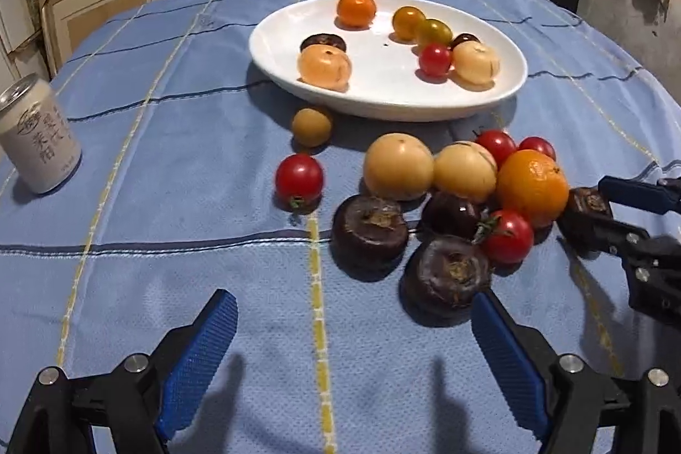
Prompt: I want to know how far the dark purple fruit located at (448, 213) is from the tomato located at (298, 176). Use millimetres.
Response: 83 mm.

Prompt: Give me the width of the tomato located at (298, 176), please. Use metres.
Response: 0.028 m.

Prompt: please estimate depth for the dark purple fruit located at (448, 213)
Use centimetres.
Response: 17.1 cm.

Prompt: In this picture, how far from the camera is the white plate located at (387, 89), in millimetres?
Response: 266 mm.

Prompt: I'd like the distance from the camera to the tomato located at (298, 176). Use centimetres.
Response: 18.5 cm.

